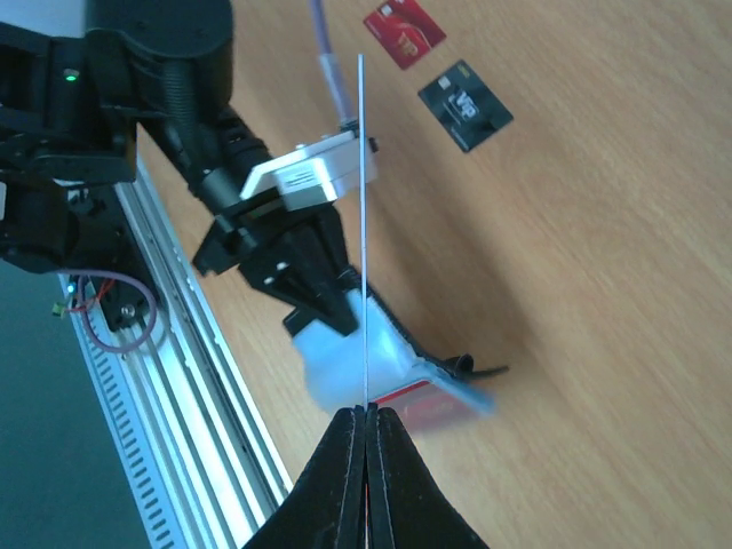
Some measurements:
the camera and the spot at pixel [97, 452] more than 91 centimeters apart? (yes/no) No
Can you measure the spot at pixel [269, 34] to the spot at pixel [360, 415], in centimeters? 53.8 centimeters
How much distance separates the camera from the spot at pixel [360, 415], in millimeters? 87 millimeters
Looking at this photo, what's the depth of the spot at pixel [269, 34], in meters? 0.519 meters
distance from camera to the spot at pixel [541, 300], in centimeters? 36.5 centimeters
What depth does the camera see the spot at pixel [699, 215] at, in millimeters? 338 millimeters
